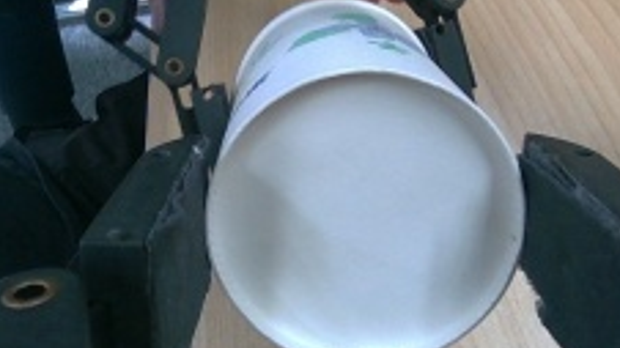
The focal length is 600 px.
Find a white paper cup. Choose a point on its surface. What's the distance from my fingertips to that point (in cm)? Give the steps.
Where the fingertips would meet: at (358, 179), depth ≈ 11.2 cm
White paper cup: at (366, 193), depth ≈ 9.2 cm
Forward = object depth − fingertip depth = 9.2 − 11.2 = -2.0 cm
Right of the fingertips ≈ 0.0 cm
Down from the fingertips ≈ 0.1 cm
Total distance = √(forward² + right² + down²) = √((-2.0)² + 0.0² + 0.1²) = 2.0 cm
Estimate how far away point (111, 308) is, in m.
0.071
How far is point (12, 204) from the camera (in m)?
0.311
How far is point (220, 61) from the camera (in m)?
0.290
